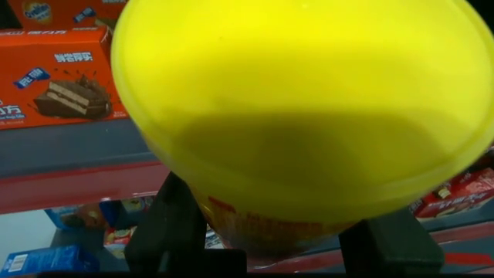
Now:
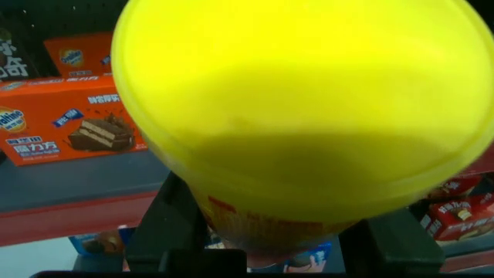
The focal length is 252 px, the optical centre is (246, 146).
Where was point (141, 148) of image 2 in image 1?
[119, 116]
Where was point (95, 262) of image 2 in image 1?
[75, 236]
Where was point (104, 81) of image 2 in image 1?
[74, 36]
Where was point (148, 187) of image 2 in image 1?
[126, 157]
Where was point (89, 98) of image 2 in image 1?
[57, 56]
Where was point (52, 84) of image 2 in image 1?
[9, 36]
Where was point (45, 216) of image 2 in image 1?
[9, 187]
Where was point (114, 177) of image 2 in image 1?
[89, 146]
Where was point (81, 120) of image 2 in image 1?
[48, 81]
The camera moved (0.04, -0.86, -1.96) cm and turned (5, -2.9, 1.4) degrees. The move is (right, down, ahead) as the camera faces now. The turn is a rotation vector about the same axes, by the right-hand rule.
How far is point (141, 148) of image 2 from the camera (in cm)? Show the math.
In image 1: (119, 116)
Lens distortion: small
Without the rotation = (119, 116) rotated by (-5, 2.9, -1.4) degrees = (135, 141)
Disparity in y = 141 − 148 = -7 px, too small to triangulate
Depth ≈ 32.5 cm
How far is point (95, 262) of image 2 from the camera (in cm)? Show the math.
In image 1: (75, 236)
Lens distortion: small
Without the rotation = (75, 236) rotated by (-5, 2.9, -1.4) degrees = (90, 262)
Disparity in x = 90 − 95 = -5 px, too small to triangulate
Depth ≈ 57.1 cm
